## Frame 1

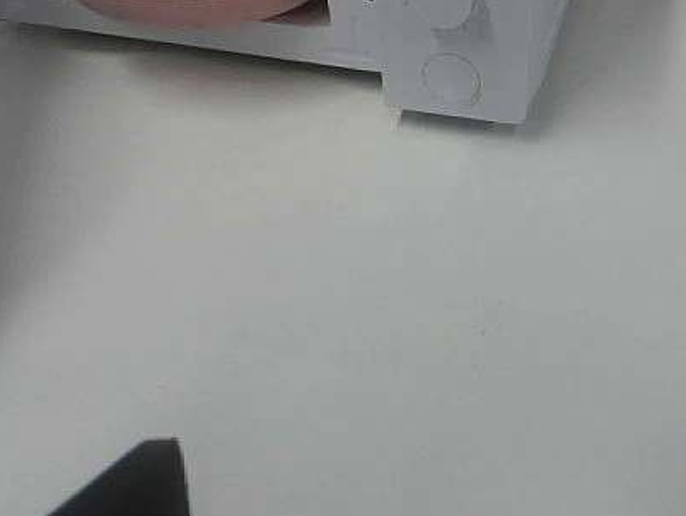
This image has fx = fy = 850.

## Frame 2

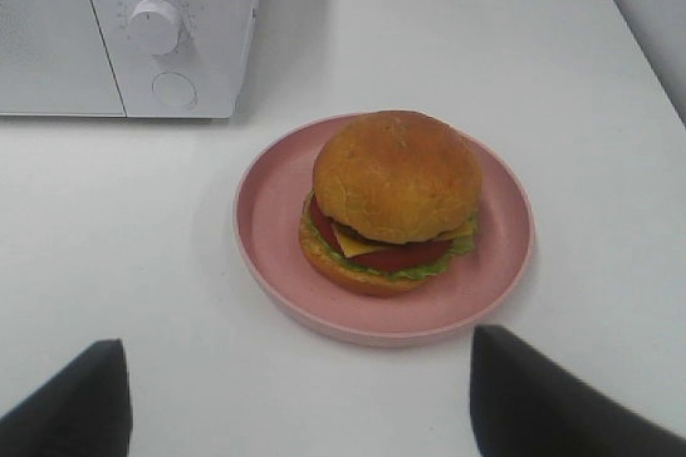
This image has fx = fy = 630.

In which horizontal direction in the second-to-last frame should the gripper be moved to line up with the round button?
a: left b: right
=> b
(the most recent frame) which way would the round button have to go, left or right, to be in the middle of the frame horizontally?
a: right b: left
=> a
